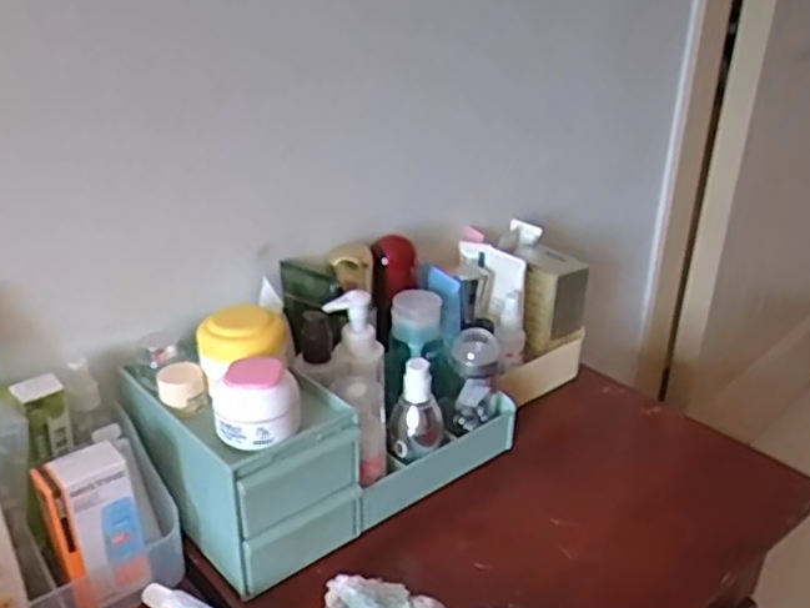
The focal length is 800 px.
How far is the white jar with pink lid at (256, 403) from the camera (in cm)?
54.5
